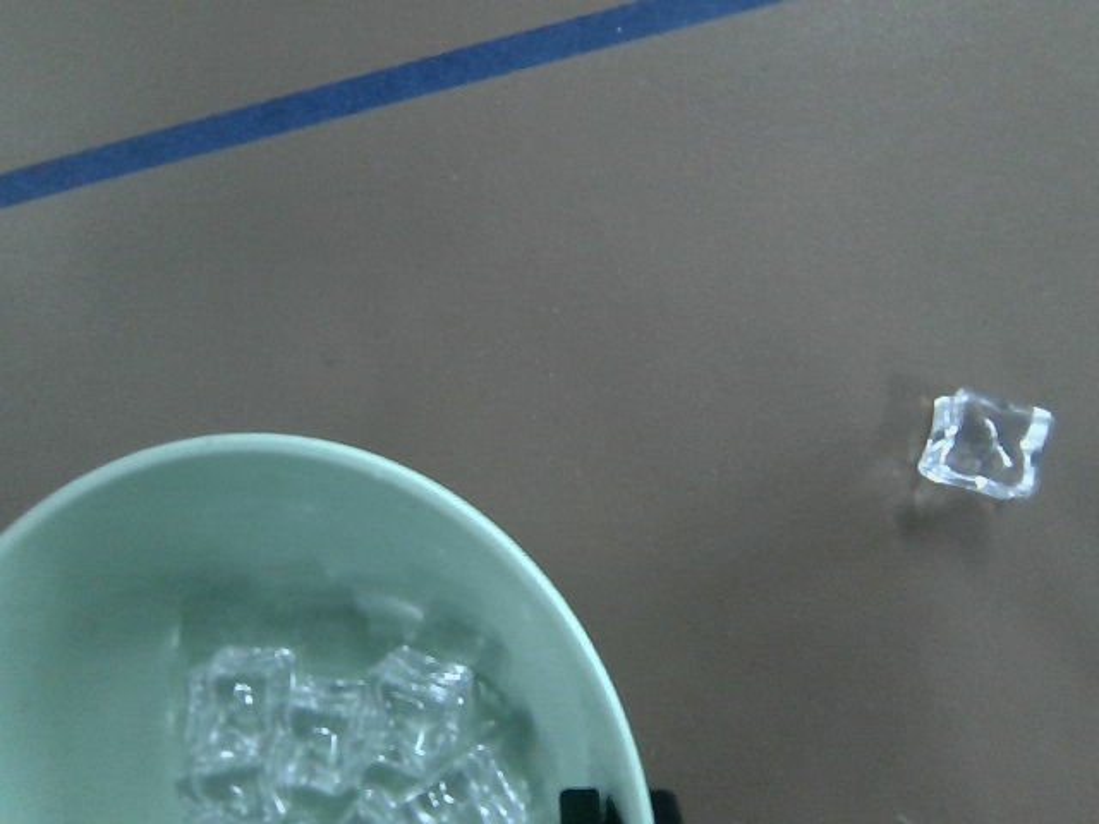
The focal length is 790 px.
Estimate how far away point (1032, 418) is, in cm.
17.1
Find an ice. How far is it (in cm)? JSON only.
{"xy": [986, 442], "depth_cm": 17.2}
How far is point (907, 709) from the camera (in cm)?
16.8
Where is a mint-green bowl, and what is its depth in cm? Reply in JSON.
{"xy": [212, 514], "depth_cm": 17.1}
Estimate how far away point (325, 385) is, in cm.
19.7
